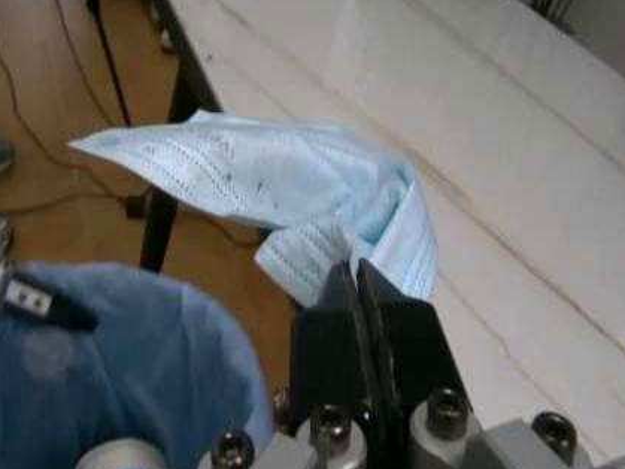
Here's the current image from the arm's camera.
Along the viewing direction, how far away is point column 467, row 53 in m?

Looks like 0.679 meters.

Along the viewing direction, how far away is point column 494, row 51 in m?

About 0.723 meters.

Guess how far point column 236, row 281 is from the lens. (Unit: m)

It's about 1.423 meters away.

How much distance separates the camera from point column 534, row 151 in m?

About 0.521 meters.

